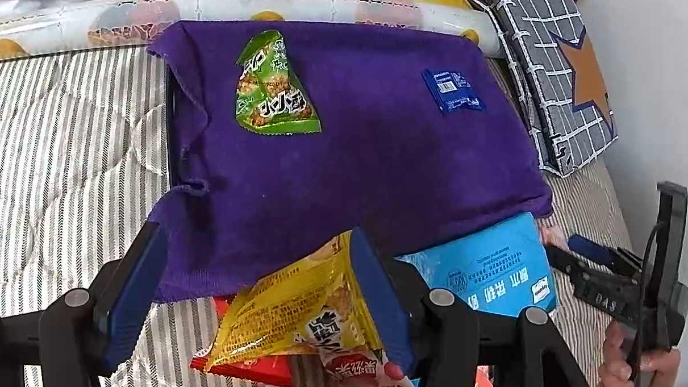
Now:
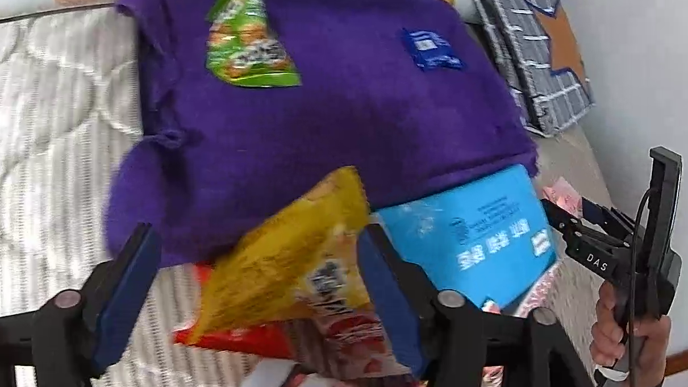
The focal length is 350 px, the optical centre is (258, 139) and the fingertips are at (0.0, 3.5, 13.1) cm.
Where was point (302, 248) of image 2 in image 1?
[304, 301]
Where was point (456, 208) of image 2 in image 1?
[456, 260]
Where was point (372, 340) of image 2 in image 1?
[367, 375]
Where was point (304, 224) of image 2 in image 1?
[306, 282]
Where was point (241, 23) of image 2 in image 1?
[265, 74]
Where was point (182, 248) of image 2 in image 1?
[203, 285]
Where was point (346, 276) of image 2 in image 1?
[342, 323]
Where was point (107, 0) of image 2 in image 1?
[140, 42]
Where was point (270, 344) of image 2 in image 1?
[275, 373]
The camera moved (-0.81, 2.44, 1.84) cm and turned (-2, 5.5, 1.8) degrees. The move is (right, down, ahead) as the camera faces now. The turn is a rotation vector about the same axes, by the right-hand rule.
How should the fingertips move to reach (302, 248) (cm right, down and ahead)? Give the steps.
Same point in image 1: (304, 301)
Lens distortion: too large to triangulate
Depth ≈ 12.8 cm
Right of the camera = (x − centre x) × depth / focal length = (302 − 258) × 12.8 / 350 = 1.6 cm
Down from the camera = (y − centre y) × depth / focal length = (248 − 139) × 12.8 / 350 = 4.0 cm
From the fingertips = (right, down, depth) − fingertips = (1.6, 4.0, 12.8) − (0.0, 3.5, 13.1) = (1.6, 0.5, -0.3) cm
If I closed now, would that point be between the fingertips? yes
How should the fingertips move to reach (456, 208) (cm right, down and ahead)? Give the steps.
Same point in image 1: (456, 260)
Lens distortion: too large to triangulate
Depth ≈ 17.6 cm
Right of the camera ≈ 11.4 cm
Down from the camera ≈ 4.0 cm
From the fingertips = (right, down, depth) − fingertips = (11.4, 4.0, 17.6) − (0.0, 3.5, 13.1) = (11.4, 0.5, 4.5) cm
If I closed now, would that point be between the fingertips? no
